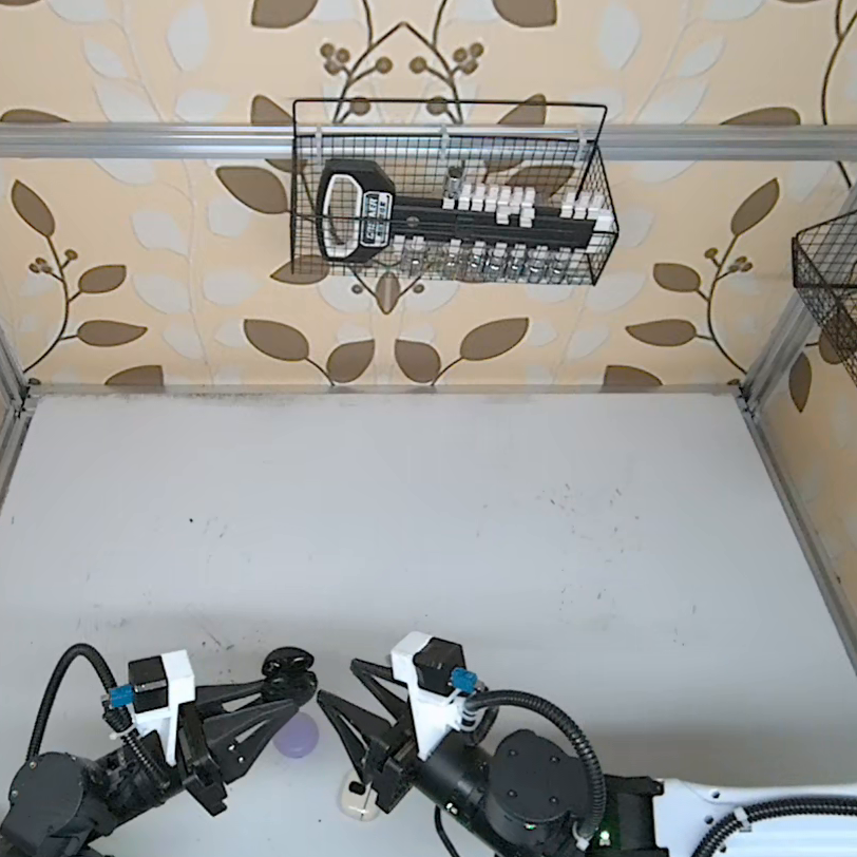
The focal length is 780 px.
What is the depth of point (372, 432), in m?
1.250
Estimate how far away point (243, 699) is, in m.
0.658
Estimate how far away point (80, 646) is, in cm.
64.0
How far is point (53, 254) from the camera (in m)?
1.077
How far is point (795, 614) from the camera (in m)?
0.984
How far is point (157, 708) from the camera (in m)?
0.586
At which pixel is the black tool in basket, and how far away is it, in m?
(359, 216), 0.851 m
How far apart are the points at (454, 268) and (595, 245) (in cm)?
15.5
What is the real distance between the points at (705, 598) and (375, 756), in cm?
59.2
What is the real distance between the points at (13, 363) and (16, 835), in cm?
84.4
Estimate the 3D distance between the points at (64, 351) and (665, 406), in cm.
94.7
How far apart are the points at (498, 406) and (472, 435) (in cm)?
6.6
